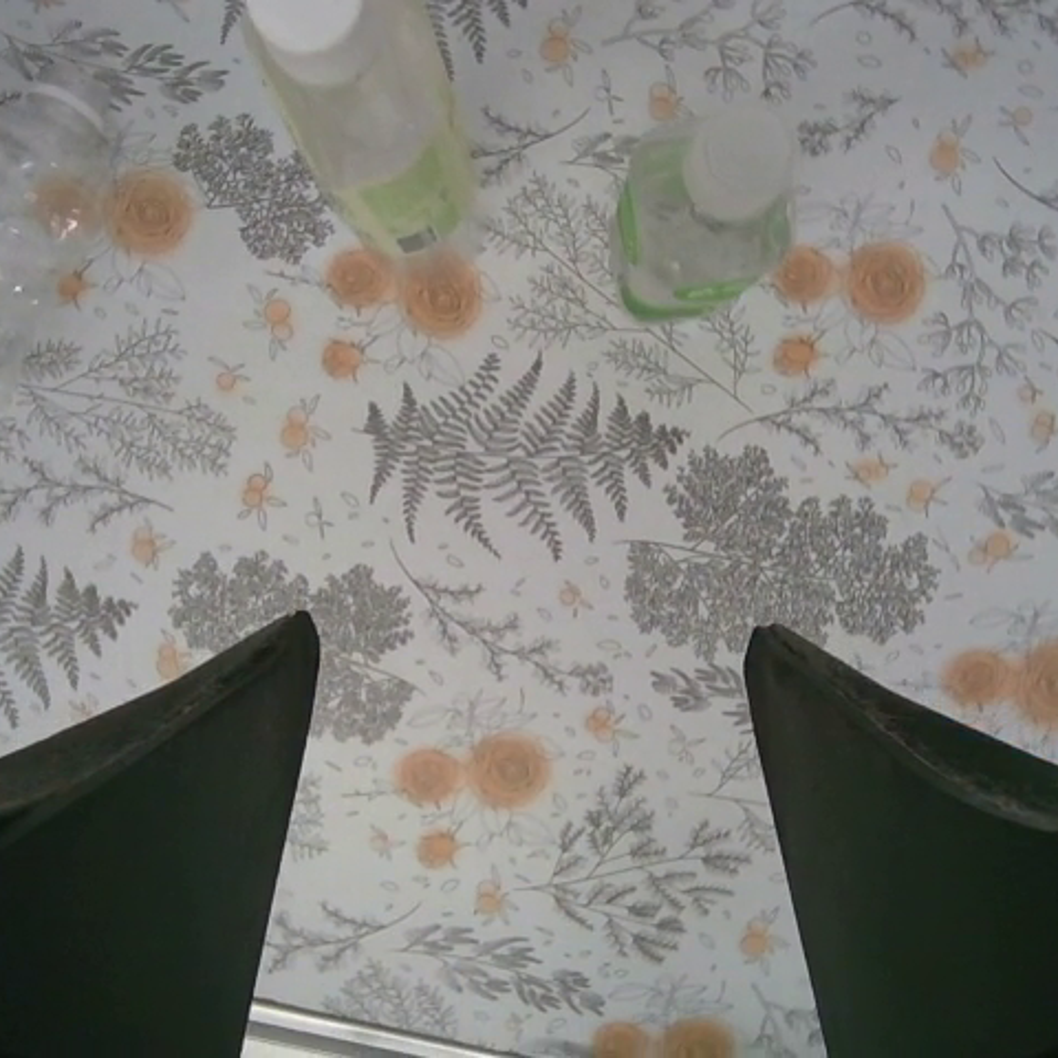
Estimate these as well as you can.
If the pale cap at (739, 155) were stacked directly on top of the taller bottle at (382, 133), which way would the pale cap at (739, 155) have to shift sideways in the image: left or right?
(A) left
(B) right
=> (A)
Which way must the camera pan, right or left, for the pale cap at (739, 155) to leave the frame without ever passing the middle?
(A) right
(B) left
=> (B)
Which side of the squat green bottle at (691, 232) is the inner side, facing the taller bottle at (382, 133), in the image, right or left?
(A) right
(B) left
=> (B)
